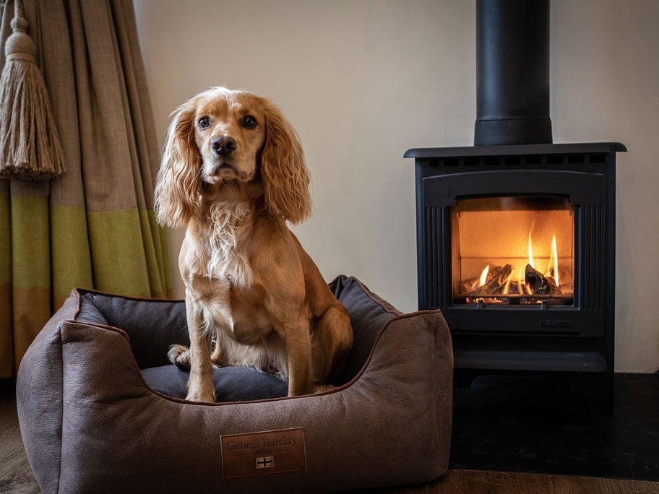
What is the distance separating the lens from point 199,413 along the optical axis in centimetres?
162

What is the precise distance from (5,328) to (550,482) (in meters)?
1.86

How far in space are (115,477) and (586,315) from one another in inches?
57.7

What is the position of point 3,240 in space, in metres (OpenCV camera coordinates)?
(-1.14, -0.02, 2.47)

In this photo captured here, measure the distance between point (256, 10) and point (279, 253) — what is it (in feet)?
4.38

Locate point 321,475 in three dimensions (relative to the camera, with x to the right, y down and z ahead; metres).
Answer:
(-0.02, 0.53, 1.62)

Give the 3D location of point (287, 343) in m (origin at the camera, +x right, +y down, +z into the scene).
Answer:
(-0.11, 0.26, 1.86)

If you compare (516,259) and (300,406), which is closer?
(300,406)

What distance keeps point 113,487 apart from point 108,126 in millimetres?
1439

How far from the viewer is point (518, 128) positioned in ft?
7.30

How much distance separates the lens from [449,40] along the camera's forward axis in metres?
2.62

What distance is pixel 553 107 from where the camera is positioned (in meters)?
2.56

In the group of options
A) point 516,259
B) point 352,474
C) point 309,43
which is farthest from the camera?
point 309,43

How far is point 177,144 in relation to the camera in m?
1.84

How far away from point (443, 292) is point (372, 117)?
81 cm

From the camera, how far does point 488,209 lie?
2284 millimetres

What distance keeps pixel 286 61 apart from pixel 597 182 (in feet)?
4.22

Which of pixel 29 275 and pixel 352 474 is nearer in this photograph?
pixel 352 474

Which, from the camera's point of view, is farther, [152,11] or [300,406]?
[152,11]

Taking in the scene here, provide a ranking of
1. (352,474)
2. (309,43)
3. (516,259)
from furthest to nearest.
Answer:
(309,43) → (516,259) → (352,474)

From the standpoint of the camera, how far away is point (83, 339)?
1.62 m

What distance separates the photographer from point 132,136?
2.65 meters

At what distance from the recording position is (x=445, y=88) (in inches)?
104
